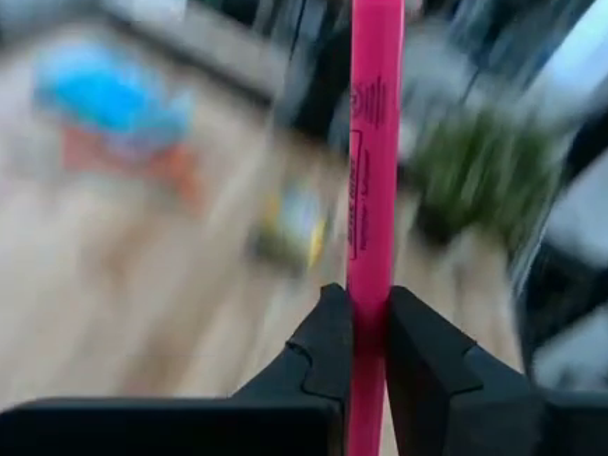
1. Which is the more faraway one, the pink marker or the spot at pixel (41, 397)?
the spot at pixel (41, 397)
